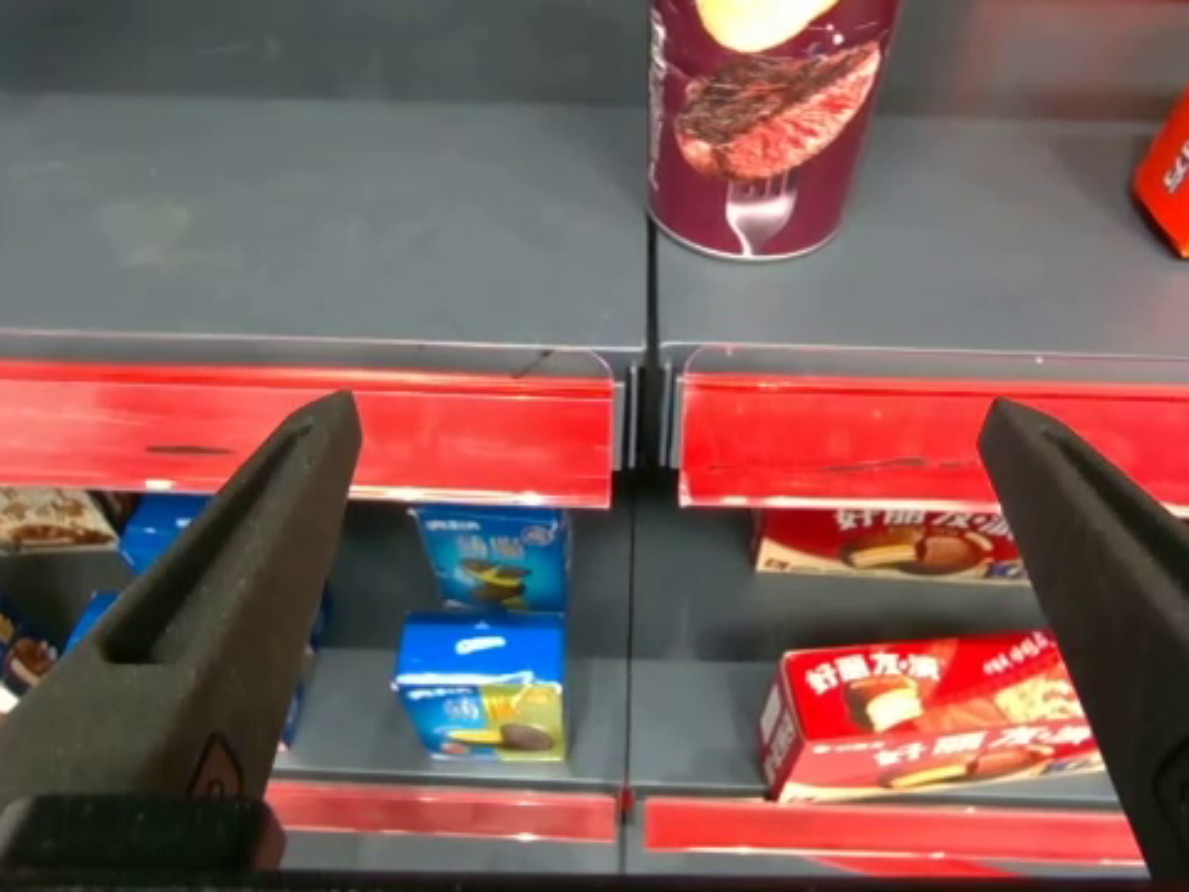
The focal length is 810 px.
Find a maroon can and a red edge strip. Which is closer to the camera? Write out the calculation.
Maroon can: at (761, 63), depth ≈ 20.4 cm
Red edge strip: at (526, 816), depth ≈ 53.1 cm
Comparison: 20.4 < 53.1
Closer: maroon can
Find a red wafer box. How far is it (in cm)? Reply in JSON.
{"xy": [900, 717], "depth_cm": 43.8}
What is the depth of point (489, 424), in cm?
24.0
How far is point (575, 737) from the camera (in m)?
0.540
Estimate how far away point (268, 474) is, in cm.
10.1
